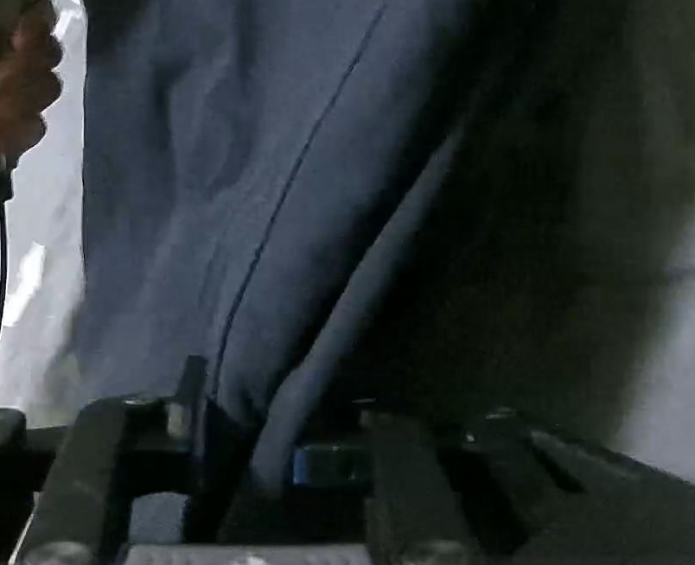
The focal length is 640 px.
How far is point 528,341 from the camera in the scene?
195mm

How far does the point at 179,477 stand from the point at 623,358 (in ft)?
0.436

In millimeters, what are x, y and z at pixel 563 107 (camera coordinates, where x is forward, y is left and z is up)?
(212, -77, 59)

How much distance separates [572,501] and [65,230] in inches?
18.21

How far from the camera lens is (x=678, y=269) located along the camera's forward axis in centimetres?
17.0

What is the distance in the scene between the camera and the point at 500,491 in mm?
75

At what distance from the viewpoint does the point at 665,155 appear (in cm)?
18.3

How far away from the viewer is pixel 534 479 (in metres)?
0.074

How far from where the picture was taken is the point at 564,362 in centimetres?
18.5

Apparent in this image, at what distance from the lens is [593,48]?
21.0cm

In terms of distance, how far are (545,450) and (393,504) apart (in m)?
0.025

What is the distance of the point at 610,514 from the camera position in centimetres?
6.5

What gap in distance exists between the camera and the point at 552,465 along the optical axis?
79mm

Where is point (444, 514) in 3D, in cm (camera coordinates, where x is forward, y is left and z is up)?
(6.8, -1.1, -2.6)

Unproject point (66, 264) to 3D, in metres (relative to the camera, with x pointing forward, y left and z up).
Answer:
(0.430, 0.200, 0.010)
